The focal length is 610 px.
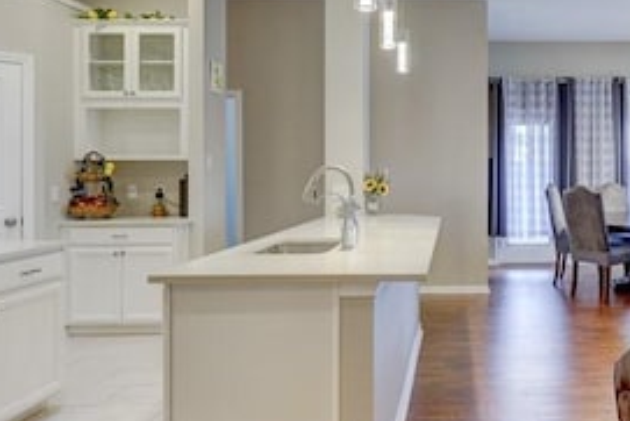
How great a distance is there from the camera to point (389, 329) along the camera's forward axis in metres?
2.70

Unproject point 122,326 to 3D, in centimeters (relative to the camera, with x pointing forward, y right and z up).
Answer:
(520, -136, -86)

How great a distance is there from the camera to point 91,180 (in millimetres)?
5446

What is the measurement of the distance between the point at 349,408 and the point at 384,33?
2.13m

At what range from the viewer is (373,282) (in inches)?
84.7

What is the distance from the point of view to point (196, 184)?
512 cm

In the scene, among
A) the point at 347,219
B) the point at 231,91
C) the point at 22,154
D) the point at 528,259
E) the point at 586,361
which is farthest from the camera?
the point at 528,259

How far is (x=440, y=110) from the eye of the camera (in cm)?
595

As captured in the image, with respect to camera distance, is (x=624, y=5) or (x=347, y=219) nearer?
(x=347, y=219)

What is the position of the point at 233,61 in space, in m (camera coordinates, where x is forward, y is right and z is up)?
(6.43, -0.74, 1.51)

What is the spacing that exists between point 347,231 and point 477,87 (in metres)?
3.61

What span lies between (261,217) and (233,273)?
415 cm

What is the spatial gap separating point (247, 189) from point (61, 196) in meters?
1.65

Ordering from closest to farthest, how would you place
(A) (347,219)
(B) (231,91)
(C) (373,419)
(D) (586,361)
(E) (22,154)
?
(C) (373,419) < (A) (347,219) < (D) (586,361) < (E) (22,154) < (B) (231,91)

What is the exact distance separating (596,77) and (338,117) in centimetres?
455

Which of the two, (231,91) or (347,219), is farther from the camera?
(231,91)

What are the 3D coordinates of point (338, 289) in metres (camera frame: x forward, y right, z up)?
(2.20, 0.10, -0.27)

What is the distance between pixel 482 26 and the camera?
5.81m

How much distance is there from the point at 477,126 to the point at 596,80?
113 inches

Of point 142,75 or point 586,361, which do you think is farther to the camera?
point 142,75

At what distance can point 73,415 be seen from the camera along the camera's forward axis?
356cm

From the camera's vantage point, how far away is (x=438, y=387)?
3505 mm

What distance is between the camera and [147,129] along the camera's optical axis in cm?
556
